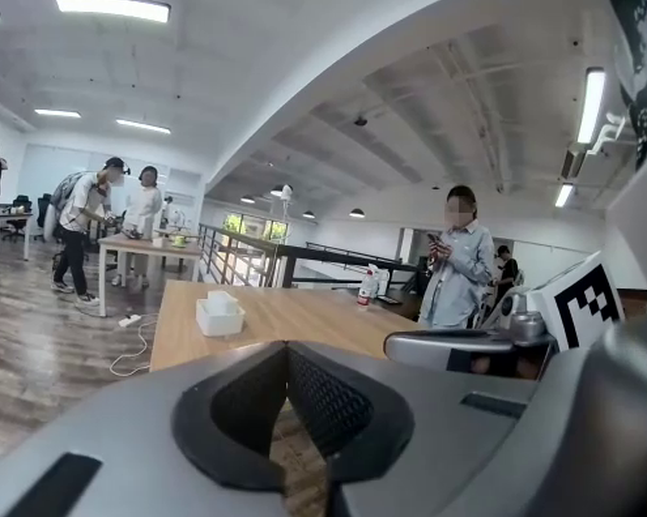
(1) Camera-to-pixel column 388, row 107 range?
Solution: 265 centimeters
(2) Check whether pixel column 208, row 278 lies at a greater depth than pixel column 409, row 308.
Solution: Yes
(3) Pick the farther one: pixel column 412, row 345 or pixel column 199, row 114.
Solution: Pixel column 199, row 114
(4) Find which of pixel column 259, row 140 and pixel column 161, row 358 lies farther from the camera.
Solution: Pixel column 259, row 140
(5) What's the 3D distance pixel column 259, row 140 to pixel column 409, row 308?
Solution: 228 centimeters
